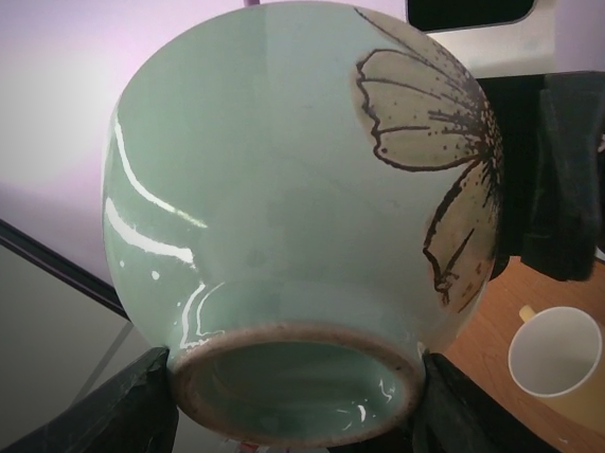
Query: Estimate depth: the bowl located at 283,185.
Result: 3.1 inches
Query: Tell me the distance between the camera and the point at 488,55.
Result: 6.5 inches
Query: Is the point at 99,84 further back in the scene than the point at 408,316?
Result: yep
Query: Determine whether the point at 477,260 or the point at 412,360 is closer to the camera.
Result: the point at 412,360
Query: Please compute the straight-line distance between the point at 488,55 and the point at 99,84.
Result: 25.9 inches
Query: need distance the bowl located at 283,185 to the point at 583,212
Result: 2.6 inches
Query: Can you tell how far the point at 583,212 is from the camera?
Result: 3.6 inches
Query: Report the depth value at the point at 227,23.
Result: 3.5 inches
